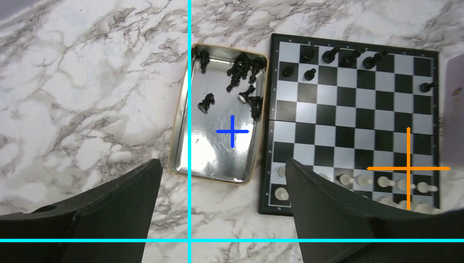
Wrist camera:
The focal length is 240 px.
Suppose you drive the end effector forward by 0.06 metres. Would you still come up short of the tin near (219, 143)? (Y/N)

Y.

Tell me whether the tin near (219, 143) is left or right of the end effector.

To bring the tool in line with the tin near (219, 143), nudge it left.

